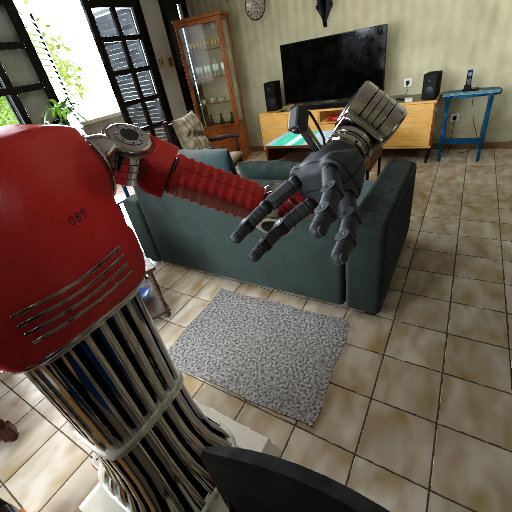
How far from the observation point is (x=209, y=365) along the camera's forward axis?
62.34 inches

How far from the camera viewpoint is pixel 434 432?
3.824ft

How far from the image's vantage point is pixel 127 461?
0.74 m

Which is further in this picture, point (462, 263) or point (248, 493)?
point (462, 263)

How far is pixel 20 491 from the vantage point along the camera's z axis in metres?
1.23

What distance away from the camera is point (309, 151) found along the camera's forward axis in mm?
3401

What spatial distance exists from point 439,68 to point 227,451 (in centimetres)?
416.4

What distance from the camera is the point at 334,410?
51.01 inches

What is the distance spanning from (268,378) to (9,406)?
4.423ft

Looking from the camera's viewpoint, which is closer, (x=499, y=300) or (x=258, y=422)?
(x=258, y=422)

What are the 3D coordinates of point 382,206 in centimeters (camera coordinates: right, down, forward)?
(63.0, -24.7, 153.0)

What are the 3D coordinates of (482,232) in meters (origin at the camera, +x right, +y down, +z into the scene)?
(1.599, -0.166, 2.168)

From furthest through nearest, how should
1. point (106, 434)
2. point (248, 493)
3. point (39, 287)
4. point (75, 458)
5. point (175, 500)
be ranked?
point (75, 458), point (175, 500), point (106, 434), point (248, 493), point (39, 287)

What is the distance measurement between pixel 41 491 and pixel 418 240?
8.145 ft

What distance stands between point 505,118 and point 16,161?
429.9 cm

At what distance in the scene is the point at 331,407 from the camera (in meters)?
1.31

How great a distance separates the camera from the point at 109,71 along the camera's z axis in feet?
11.46

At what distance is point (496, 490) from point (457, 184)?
2.58m

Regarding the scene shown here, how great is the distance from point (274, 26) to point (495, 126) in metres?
2.85

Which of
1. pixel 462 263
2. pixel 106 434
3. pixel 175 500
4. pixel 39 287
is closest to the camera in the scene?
pixel 39 287

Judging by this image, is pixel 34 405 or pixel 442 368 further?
pixel 34 405

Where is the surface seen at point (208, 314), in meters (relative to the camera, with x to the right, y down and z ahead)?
(-0.295, 0.363, 1.905)

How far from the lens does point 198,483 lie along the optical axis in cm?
90.0
